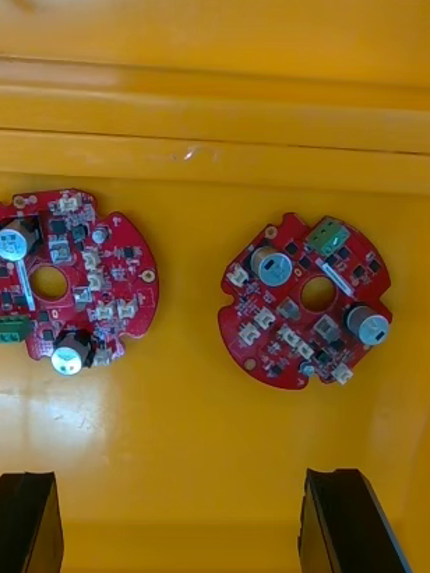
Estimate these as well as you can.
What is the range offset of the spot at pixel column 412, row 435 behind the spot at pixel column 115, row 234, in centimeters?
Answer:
8.7 cm
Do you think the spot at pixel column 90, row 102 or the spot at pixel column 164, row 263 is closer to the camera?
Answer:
The spot at pixel column 90, row 102
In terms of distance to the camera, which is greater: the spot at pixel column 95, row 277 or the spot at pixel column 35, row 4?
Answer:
The spot at pixel column 95, row 277
